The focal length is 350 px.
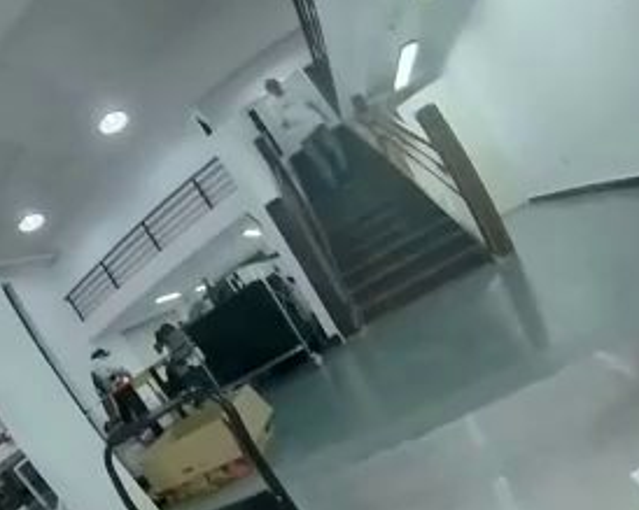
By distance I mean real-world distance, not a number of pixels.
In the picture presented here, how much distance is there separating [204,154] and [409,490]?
757.5 cm

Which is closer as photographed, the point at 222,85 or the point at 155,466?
the point at 155,466

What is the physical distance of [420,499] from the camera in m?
0.99

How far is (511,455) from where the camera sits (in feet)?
3.11

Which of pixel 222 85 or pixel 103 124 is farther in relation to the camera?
pixel 222 85

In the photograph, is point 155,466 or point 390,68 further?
point 390,68

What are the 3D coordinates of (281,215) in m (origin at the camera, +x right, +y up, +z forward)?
(-0.306, 0.325, 2.928)

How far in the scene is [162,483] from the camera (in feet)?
4.57

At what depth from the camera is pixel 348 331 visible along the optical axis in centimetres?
287.0

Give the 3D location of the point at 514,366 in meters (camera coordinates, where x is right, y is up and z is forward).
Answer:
(0.700, -0.356, 1.135)

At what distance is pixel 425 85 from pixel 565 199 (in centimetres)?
240.1

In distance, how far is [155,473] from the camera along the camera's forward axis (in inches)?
55.07

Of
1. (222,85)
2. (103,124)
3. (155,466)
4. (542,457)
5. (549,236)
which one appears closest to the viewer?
(542,457)

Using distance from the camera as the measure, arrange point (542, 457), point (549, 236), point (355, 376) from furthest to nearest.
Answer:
1. point (549, 236)
2. point (355, 376)
3. point (542, 457)

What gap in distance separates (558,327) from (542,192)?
344.2 cm

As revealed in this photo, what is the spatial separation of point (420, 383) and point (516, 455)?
0.52 metres

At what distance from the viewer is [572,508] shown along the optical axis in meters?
0.70

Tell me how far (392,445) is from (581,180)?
344.2cm

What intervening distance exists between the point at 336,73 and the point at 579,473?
484.6cm

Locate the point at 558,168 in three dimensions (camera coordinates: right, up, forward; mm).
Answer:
(2446, 1016, 3491)

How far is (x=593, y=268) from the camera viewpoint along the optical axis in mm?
1587

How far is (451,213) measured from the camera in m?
3.48

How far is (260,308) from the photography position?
2.55 meters
